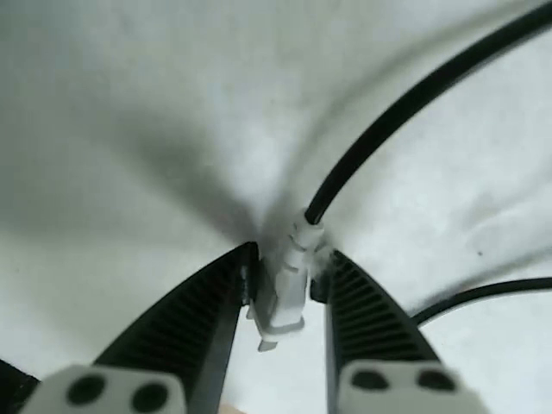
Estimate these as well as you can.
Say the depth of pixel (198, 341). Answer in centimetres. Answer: About 9 cm from the camera.
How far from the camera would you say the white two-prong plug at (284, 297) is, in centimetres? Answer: The camera is 11 cm from the white two-prong plug at (284, 297).
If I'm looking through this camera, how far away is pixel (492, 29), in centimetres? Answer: About 8 cm from the camera.
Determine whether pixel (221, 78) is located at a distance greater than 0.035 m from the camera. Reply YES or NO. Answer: YES
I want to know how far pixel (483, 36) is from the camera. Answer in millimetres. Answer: About 77 mm.
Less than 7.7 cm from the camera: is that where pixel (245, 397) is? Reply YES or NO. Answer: NO
